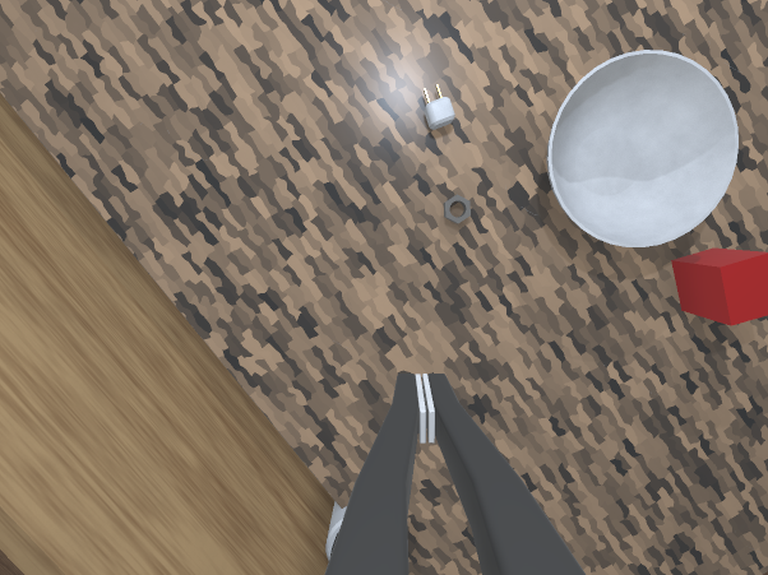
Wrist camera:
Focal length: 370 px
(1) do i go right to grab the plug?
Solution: Yes
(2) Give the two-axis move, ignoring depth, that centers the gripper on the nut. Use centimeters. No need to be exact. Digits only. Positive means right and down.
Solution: 6, -10
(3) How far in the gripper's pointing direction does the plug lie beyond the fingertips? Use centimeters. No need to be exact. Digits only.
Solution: 22
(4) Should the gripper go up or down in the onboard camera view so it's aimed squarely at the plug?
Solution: up
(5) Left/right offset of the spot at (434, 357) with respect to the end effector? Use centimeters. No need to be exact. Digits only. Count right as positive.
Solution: 3
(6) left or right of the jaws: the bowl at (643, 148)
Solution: right
